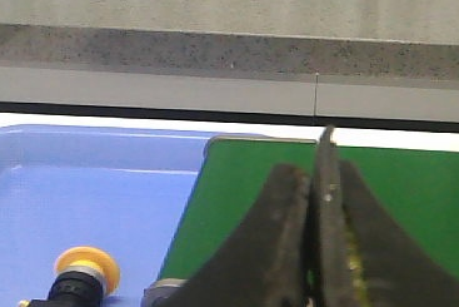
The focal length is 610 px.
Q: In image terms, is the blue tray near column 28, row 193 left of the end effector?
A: Yes.
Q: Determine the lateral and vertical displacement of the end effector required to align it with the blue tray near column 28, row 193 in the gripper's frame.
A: Left 21.6 cm; down 19.4 cm.
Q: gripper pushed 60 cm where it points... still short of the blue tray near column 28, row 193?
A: No.
